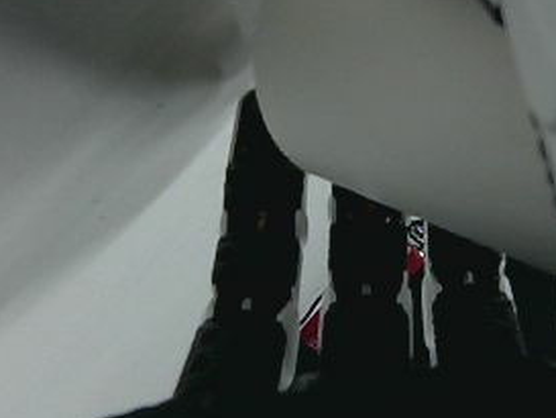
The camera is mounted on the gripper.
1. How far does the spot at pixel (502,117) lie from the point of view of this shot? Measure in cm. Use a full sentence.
Measured from the camera, the spot at pixel (502,117) is 11.3 centimetres away.
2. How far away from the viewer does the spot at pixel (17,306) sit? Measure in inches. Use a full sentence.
The camera is separated from the spot at pixel (17,306) by 8.8 inches.
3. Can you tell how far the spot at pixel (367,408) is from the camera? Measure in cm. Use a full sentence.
Relative to the camera, the spot at pixel (367,408) sits at a depth of 8.6 centimetres.
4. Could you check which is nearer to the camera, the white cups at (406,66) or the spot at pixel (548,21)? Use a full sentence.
Of the white cups at (406,66) and the spot at pixel (548,21), the camera is closer to the spot at pixel (548,21).
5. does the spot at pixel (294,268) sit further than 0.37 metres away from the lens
No
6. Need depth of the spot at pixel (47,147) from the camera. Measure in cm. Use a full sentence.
The spot at pixel (47,147) is at a depth of 18.2 centimetres.
